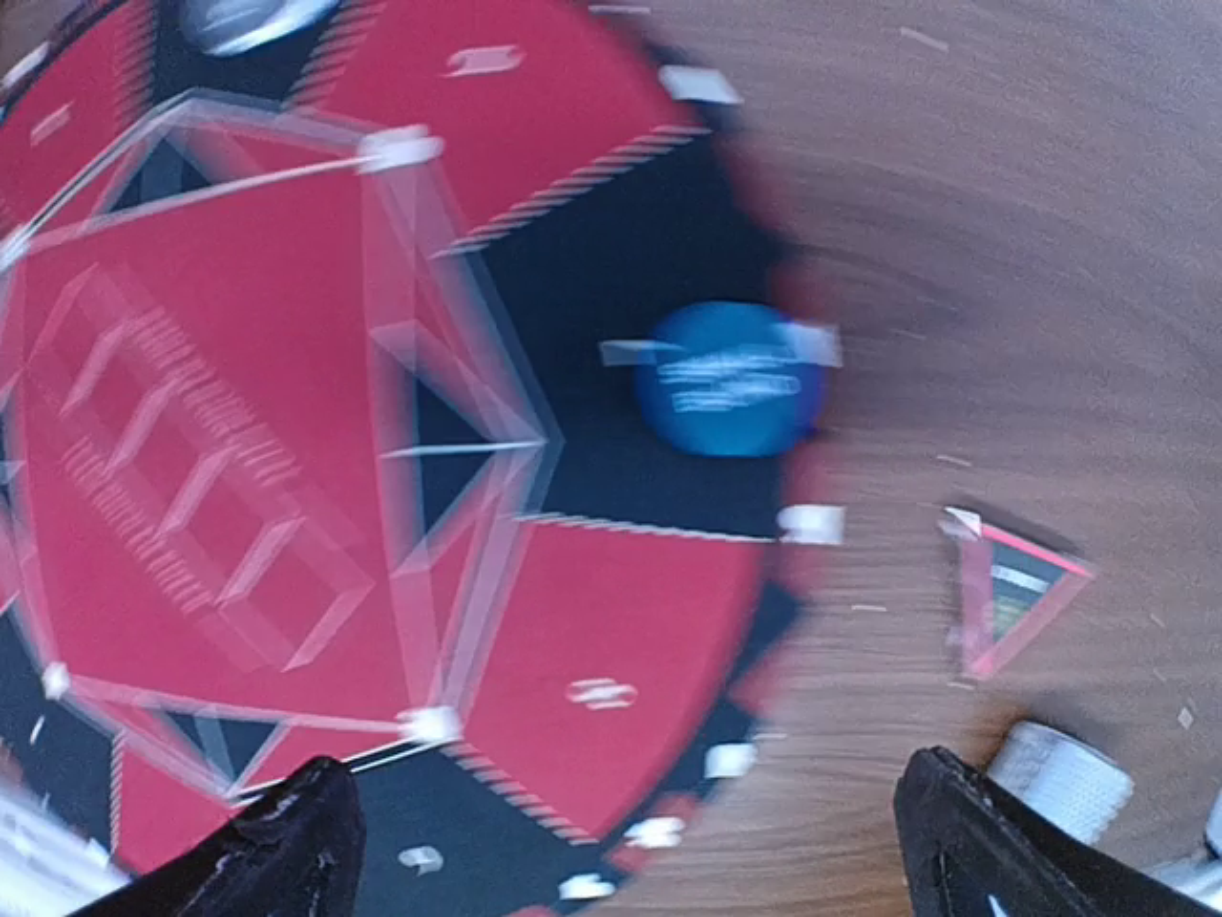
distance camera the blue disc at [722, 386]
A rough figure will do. approx. 20 centimeters
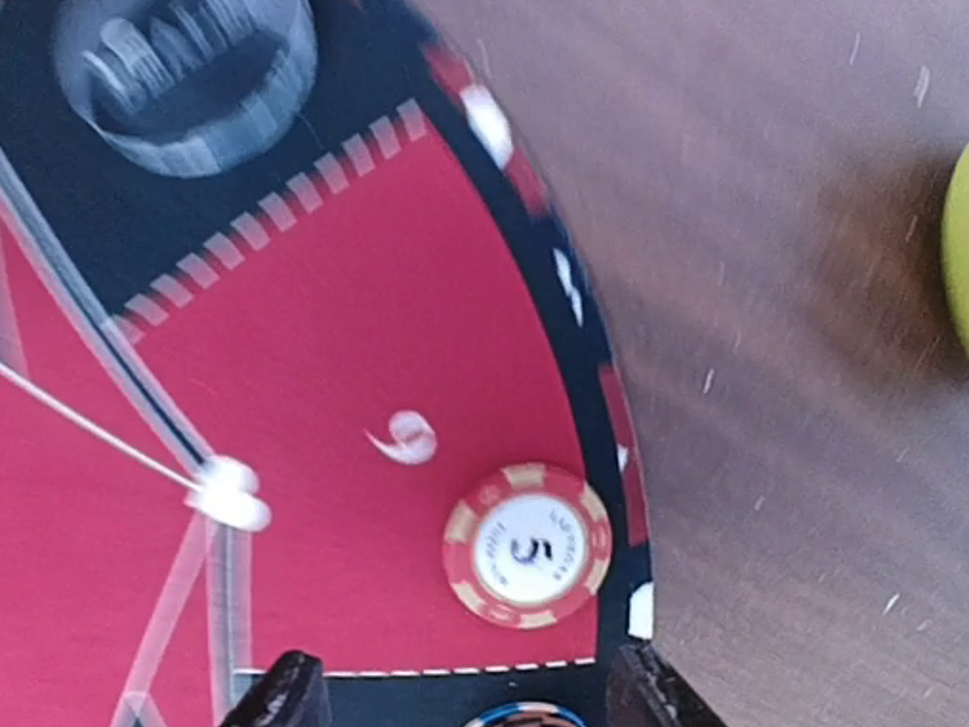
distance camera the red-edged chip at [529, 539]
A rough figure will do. approx. 14 centimeters
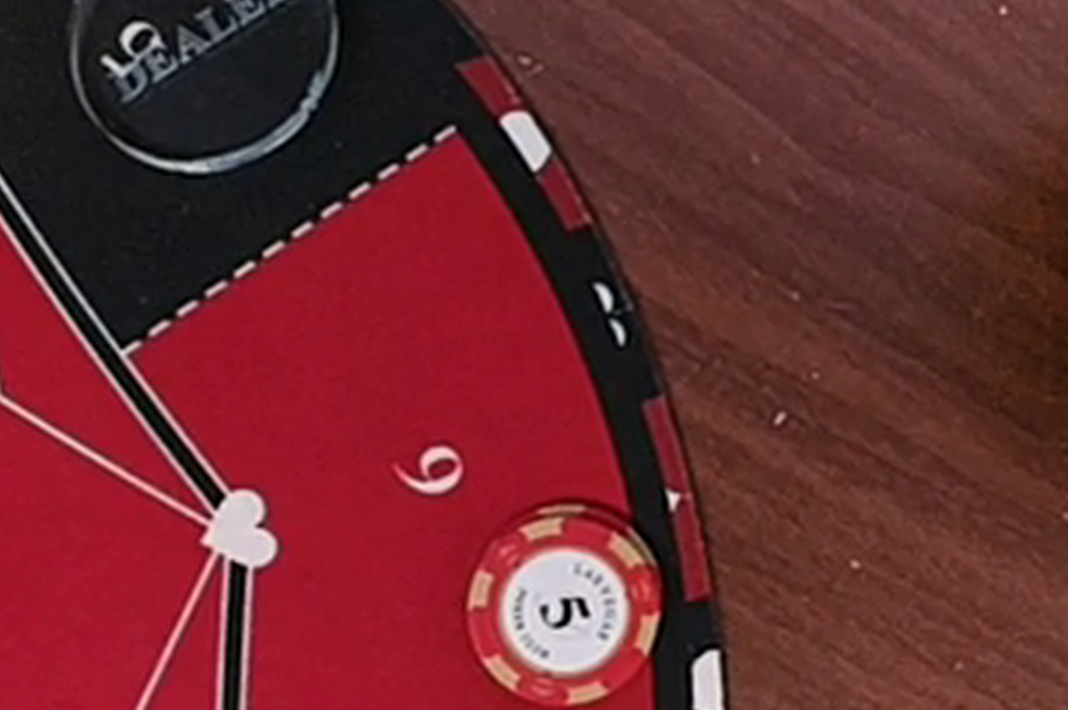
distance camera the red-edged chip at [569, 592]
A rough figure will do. approx. 24 centimeters
